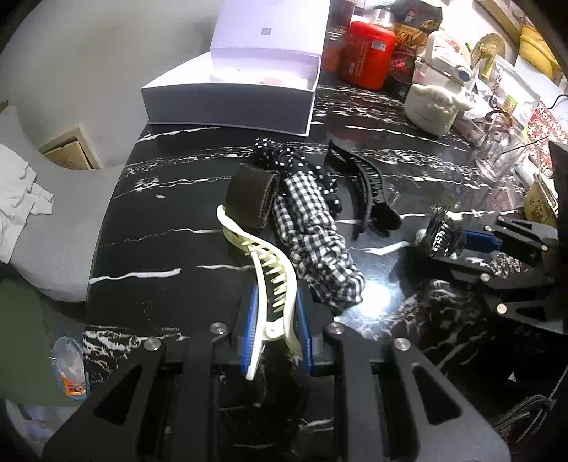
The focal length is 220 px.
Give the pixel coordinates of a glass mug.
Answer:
(500,152)

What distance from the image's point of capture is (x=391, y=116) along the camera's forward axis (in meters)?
0.31

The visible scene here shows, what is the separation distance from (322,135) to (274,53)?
243mm

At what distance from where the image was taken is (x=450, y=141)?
0.31 meters

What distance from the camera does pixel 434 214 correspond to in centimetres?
15.0

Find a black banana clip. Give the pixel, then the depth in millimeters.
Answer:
(366, 185), 178 millimeters

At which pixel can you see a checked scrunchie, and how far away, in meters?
(317,249), 0.129 meters

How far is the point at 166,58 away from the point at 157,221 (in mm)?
576

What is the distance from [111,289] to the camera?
0.407ft

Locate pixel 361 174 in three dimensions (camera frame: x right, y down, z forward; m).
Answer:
(0.073, -0.053, 0.192)

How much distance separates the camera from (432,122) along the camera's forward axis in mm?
272

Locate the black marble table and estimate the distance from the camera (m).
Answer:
(170, 213), 0.166 m

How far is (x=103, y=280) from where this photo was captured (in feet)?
0.41

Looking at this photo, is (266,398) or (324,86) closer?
(266,398)

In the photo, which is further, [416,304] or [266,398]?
[416,304]

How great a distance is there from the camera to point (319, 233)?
0.436 ft

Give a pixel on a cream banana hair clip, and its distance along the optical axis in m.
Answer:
[264,259], 0.133 m

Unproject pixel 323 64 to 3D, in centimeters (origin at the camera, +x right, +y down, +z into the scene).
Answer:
(8.9, -36.3, 36.9)

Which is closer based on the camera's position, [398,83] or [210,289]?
[210,289]

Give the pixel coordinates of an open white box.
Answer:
(227, 92)

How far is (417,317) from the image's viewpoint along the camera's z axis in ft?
0.44

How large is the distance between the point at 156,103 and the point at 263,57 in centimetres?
24.1

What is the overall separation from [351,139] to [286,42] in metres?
0.26
